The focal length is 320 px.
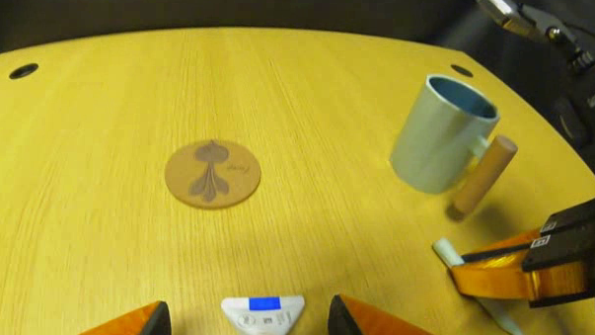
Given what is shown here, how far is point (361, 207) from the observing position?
0.230m

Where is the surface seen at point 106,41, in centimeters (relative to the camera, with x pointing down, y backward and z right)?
(-25.9, -43.9, -32.6)

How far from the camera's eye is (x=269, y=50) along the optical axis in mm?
452

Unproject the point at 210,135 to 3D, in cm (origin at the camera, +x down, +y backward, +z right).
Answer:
(-3.2, -26.8, -7.6)

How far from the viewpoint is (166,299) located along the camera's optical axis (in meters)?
0.157

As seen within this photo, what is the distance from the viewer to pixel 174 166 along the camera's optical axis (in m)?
0.231

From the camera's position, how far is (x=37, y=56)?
38.4 cm

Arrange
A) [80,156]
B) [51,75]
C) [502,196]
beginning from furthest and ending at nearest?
[51,75], [502,196], [80,156]

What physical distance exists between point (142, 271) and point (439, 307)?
19.3 cm

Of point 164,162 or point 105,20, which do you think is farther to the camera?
point 105,20

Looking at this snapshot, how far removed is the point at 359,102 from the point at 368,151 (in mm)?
103

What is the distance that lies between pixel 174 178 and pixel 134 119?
0.346 feet

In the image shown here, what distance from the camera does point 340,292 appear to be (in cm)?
17.6

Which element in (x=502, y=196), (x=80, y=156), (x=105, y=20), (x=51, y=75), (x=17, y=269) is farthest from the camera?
(x=105, y=20)

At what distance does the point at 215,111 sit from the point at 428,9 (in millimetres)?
545

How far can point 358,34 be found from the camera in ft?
1.963

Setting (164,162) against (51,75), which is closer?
(164,162)

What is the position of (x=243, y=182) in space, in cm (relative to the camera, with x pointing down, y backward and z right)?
(1.2, -22.9, -4.0)

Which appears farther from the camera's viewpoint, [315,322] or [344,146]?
[344,146]

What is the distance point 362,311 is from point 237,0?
582mm

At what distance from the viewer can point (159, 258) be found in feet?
0.582

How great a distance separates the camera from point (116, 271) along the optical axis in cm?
16.4

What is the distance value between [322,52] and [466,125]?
0.330m
